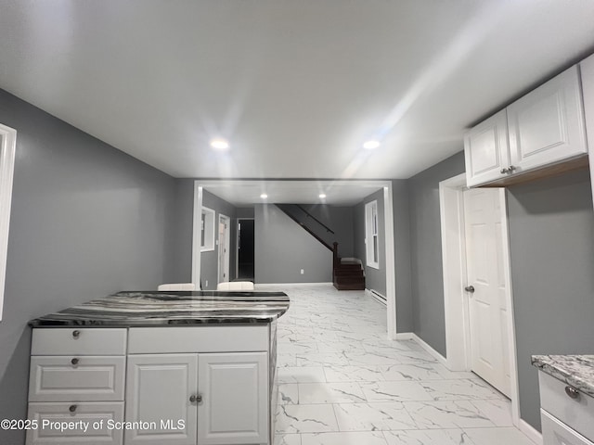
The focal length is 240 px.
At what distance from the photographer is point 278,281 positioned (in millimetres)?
7277

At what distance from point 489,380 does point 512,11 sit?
122 inches

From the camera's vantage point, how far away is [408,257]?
3.66 m

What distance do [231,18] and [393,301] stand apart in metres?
3.70

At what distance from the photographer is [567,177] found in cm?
153

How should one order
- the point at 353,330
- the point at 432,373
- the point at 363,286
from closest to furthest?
the point at 432,373 < the point at 353,330 < the point at 363,286

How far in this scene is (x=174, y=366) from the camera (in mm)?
1628

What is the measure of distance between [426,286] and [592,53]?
2673mm

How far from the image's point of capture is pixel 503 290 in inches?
91.6

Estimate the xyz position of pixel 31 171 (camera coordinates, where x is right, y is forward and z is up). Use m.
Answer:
(-1.75, 1.61, 0.33)

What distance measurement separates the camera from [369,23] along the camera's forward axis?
103cm

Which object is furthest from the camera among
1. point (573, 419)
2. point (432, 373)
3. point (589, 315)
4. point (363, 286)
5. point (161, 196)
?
point (363, 286)

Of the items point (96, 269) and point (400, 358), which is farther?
point (400, 358)

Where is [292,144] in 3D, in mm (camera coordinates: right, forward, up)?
(-40, 2359, 756)

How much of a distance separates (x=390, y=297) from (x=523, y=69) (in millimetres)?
3035

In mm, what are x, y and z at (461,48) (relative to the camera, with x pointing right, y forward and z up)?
(776, 1152, 820)

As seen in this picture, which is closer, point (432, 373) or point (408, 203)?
point (432, 373)

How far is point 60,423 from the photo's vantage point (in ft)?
5.19

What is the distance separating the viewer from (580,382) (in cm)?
97

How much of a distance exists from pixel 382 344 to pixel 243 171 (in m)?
3.08

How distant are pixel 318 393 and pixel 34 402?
2.10m

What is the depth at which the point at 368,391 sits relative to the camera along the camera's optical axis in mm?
2365

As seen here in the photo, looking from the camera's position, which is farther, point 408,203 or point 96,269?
point 408,203
